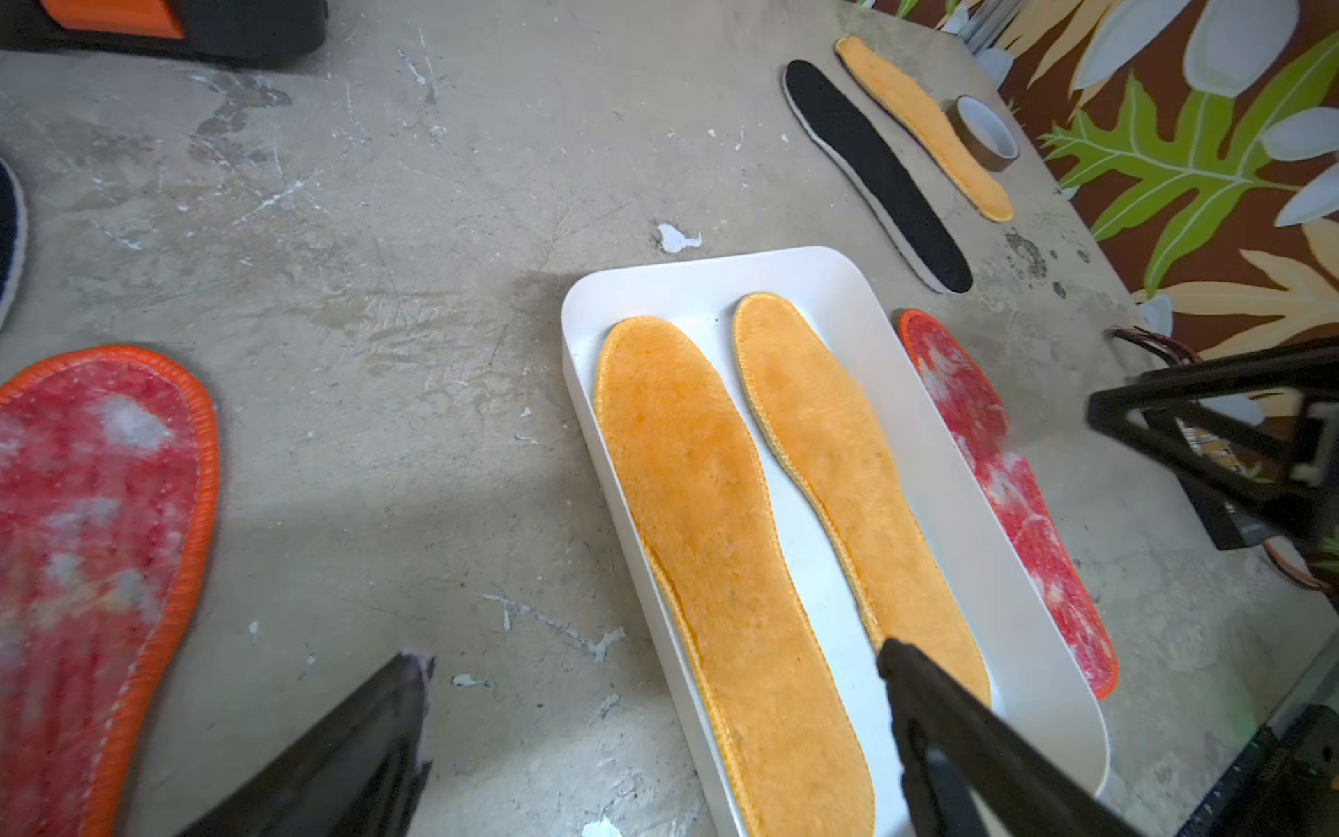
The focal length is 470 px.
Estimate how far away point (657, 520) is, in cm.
19.9
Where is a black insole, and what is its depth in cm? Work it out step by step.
Pixel: (834, 117)
Edge pixels: (788, 65), (972, 282)
Size in the image = √((972 − 788)² + (282 − 65)²) = 285 px
True size ≈ 23.5 cm
Depth = focal length × true size / size in the image = 470 × 23.5 / 285 = 38.8 cm
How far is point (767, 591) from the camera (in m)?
0.206
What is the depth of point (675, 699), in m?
0.184
